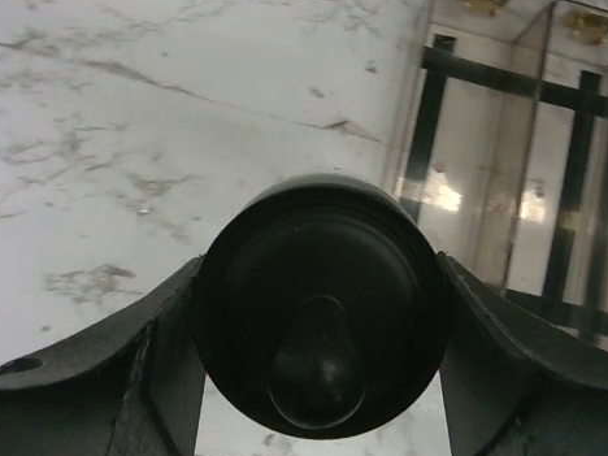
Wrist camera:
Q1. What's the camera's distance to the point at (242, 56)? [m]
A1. 0.372 meters

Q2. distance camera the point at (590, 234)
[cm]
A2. 36.8 centimeters

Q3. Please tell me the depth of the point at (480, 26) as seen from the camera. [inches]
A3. 14.5 inches

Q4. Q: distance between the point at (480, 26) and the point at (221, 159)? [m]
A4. 0.216 meters

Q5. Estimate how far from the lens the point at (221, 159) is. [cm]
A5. 36.6 centimeters

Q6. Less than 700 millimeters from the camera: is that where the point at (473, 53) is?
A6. yes

